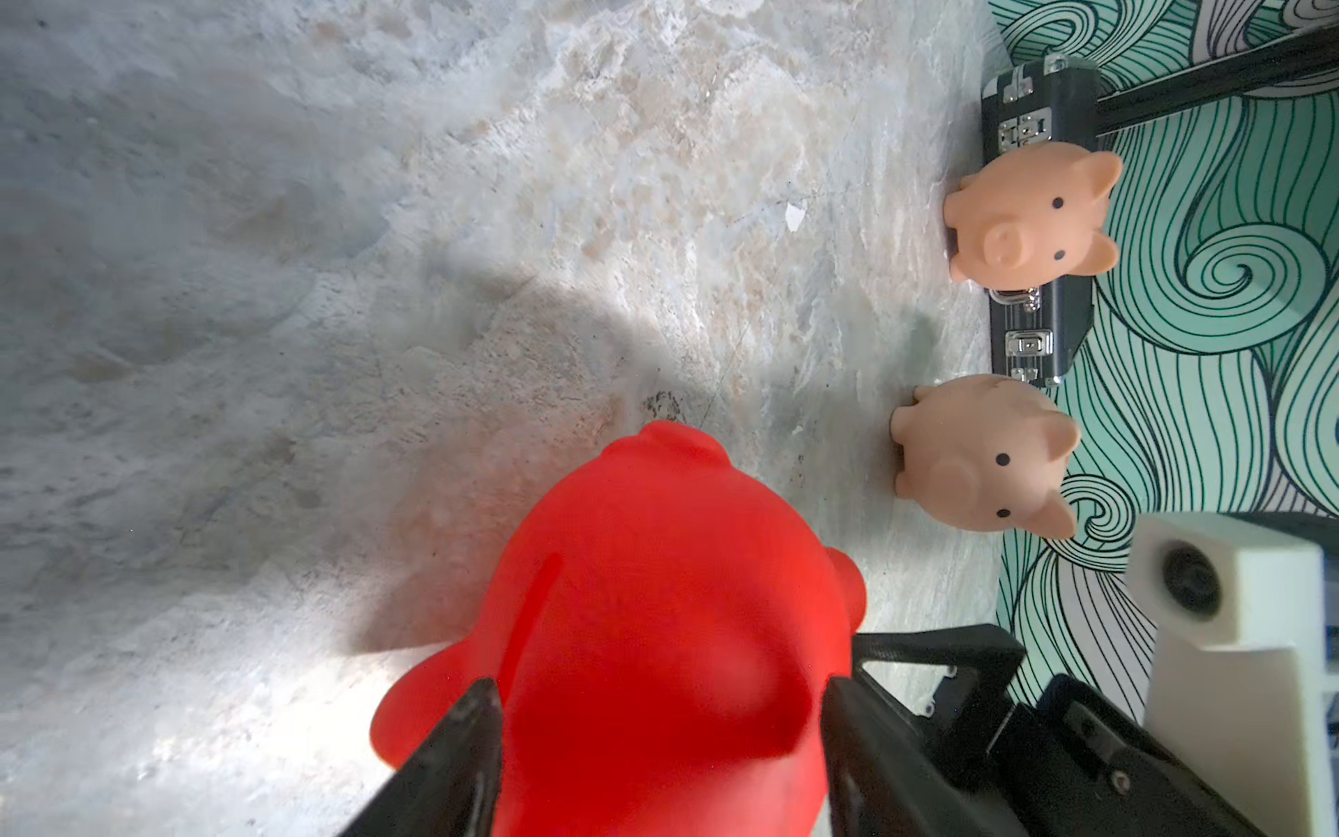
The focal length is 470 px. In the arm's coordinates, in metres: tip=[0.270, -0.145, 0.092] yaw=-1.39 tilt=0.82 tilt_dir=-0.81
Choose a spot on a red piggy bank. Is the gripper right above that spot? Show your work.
Red piggy bank: at (671, 614)
Where the gripper would land: (660, 692)
Offset right in the picture ≈ 0.000 m
Offset up in the picture ≈ 0.016 m
Picture right, in the arm's axes = (cos(yaw), sin(yaw)) = (cos(-1.39), sin(-1.39)) = (0.180, -0.984)
Picture up, in the arm's axes = (-sin(yaw), cos(yaw)) = (0.984, 0.180)
Move = offset right × picture right + offset up × picture up = 0.000 × (0.180, -0.984) + 0.016 × (0.984, 0.180) = (0.016, 0.003) m
Target = tip + move = (0.270, -0.145) + (0.016, 0.003) = (0.286, -0.142) m
Distance to move = √(0.016² + 0.003²) = 0.016 m
Lined up (within 0.02 m)? 0.016 < 0.02, so yes
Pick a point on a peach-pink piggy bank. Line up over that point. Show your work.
Peach-pink piggy bank: at (987, 440)
Where the gripper would land: (660, 692)
Offset right in the picture ≈ 0.308 m
Offset up in the picture ≈ 0.029 m
Picture right, in the arm's axes = (cos(yaw), sin(yaw)) = (cos(-1.39), sin(-1.39)) = (0.180, -0.984)
Picture up, in the arm's axes = (-sin(yaw), cos(yaw)) = (0.984, 0.180)
Move = offset right × picture right + offset up × picture up = 0.308 × (0.180, -0.984) + 0.029 × (0.984, 0.180) = (0.084, -0.298) m
Target = tip + move = (0.270, -0.145) + (0.084, -0.298) = (0.354, -0.443) m
Distance to move = √(0.084² + (-0.298)²) = 0.310 m
Lined up before the move (within 0.02 m)? 0.310 ≥ 0.02, so no
